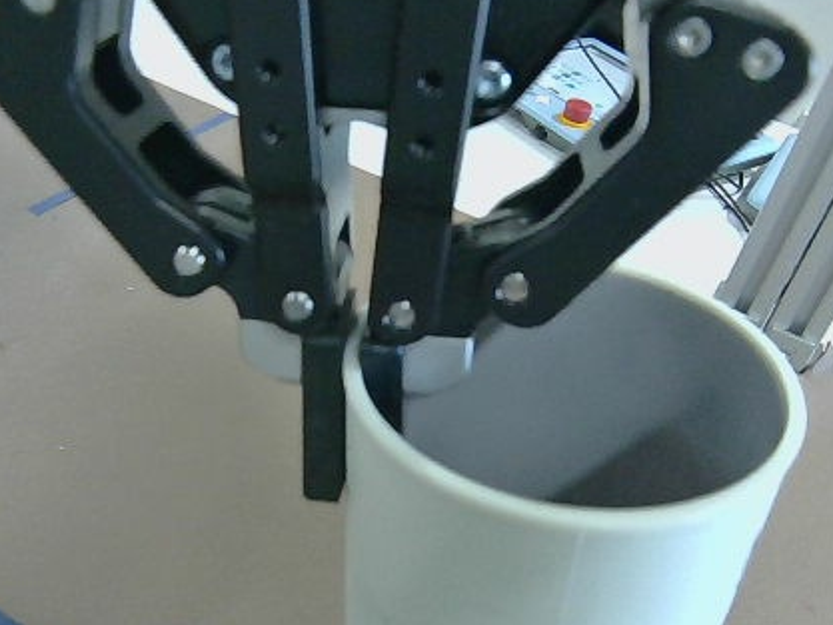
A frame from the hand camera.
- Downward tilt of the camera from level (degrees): 35
